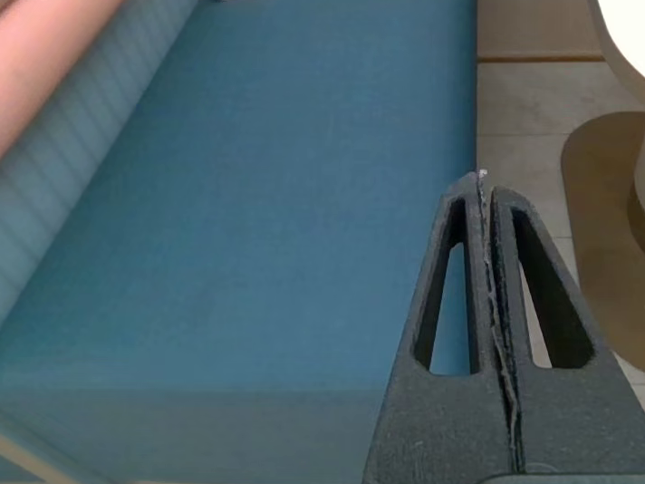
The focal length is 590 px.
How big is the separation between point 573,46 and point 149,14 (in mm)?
1150

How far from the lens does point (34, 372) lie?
667 millimetres

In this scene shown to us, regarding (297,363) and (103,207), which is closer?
(297,363)

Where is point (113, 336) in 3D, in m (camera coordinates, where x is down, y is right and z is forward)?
(0.097, -0.212, 0.671)

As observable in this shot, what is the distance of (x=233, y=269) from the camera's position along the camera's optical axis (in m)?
0.697

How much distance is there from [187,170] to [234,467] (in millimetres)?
390

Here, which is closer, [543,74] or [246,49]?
[246,49]

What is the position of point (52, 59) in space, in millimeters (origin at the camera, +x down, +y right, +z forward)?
(-208, -299, 727)

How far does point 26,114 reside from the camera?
69.3cm

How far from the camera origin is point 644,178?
3.526 feet

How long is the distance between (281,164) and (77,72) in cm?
30.4

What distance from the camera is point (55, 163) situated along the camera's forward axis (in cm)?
80.3

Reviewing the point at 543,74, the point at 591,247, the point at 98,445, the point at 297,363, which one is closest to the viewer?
the point at 297,363

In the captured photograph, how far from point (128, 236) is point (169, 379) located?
22.1 centimetres

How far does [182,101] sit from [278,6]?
0.287 m

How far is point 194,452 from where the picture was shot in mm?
770

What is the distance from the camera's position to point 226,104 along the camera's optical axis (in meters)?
0.914

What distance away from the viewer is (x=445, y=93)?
32.71 inches

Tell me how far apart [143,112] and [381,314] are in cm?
53.2

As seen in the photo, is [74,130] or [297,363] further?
[74,130]

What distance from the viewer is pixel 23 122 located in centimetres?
69.1

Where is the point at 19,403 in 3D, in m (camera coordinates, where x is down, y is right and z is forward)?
(0.168, -0.309, 0.691)

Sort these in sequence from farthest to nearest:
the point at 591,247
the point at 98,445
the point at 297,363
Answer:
the point at 591,247
the point at 98,445
the point at 297,363
